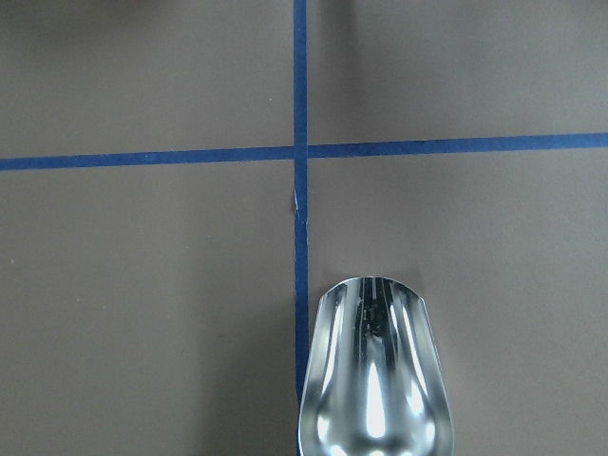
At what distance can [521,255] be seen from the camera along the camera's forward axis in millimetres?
309

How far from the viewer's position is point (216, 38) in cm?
34.6

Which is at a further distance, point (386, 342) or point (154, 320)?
point (154, 320)

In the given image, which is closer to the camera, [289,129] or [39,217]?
[289,129]

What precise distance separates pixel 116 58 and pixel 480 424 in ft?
1.290

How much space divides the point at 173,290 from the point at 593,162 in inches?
12.58

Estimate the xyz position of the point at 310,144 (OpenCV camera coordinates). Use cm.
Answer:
(0.4, -6.2, 33.2)

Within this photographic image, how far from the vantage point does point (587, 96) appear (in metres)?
0.307

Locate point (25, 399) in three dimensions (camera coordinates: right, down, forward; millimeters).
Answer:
(-227, 140, 355)

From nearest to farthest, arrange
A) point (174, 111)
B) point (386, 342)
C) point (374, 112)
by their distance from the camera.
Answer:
point (386, 342), point (374, 112), point (174, 111)

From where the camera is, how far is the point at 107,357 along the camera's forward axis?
0.347 meters

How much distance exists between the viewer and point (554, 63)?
311mm

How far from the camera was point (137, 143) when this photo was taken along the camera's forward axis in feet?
1.152

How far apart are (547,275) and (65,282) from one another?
1.203 feet

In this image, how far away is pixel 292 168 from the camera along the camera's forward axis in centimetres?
33.3

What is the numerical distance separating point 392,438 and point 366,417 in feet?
0.071

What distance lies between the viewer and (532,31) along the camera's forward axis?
314 millimetres

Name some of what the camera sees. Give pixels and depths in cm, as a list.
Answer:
- metal scoop (375, 381): 29.7 cm
